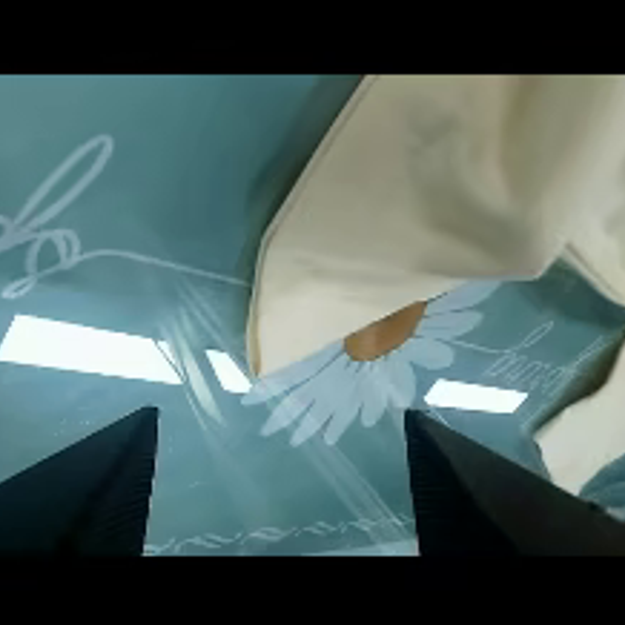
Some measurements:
**Question:** Could you estimate how much farther point (x=159, y=322) is from the camera than point (x=136, y=147)? Tell me briefly.
**Answer:** About 3.2 cm further away.

**Question:** Which is the closer of the two, point (x=90, y=156) or point (x=454, y=354)? Tell me briefly.
**Answer:** point (x=90, y=156)

**Question:** point (x=184, y=540) vs point (x=253, y=311), which is further away
Tell me briefly.
**Answer:** That's point (x=184, y=540).

**Question:** What's the depth of point (x=371, y=408) in this frame? Tell me briefly.
**Answer:** Estimated at 28.4 cm.

